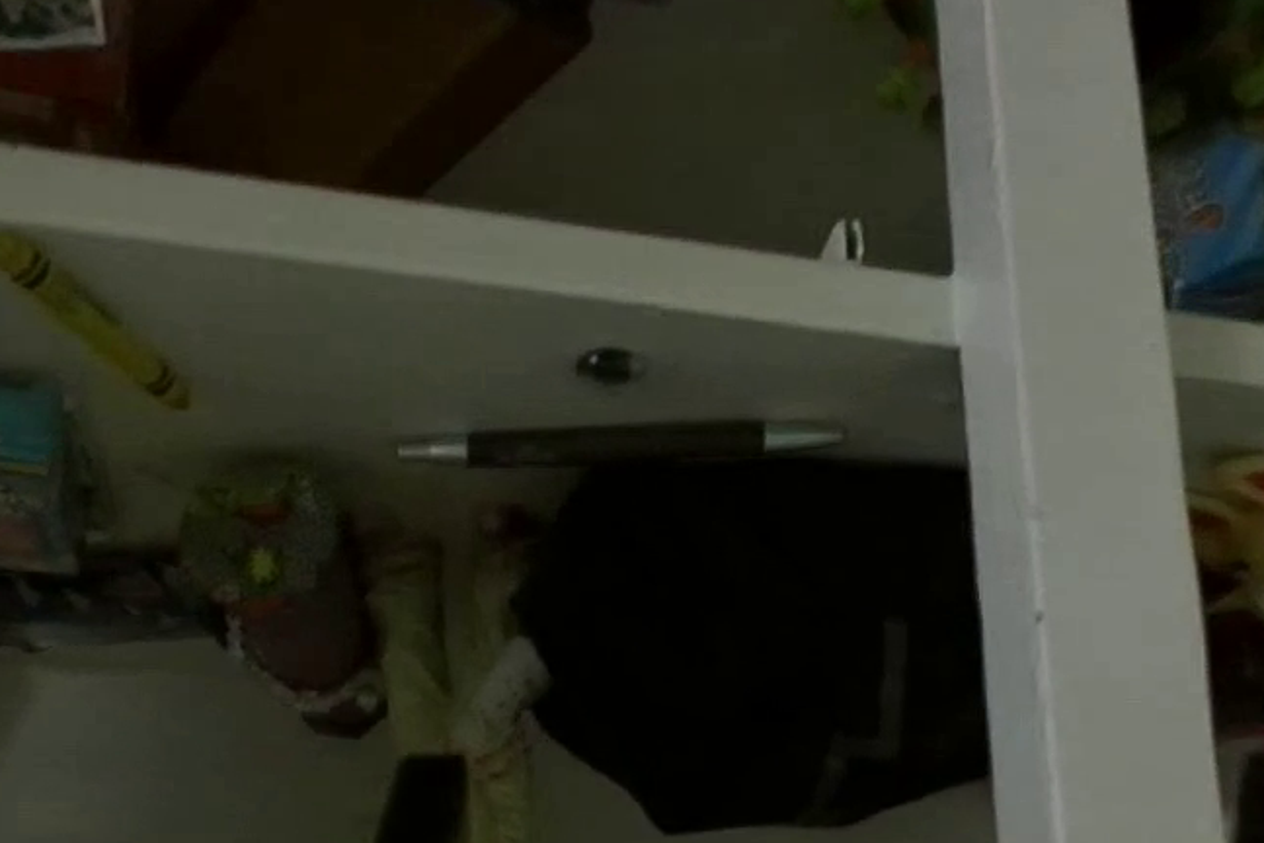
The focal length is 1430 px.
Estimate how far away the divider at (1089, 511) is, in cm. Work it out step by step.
Real size ≈ 4.9 cm
Opposite edges: (974, 523), (1182, 502)
Size in the image = √((1182 − 974)² + (523 − 502)²) = 209 px
Depth = focal length × real size ÷ size in the image = 1430 × 4.9 ÷ 209 = 33.5 cm
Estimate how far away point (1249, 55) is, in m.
0.622
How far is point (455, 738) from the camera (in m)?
0.486
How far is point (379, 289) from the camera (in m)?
0.358
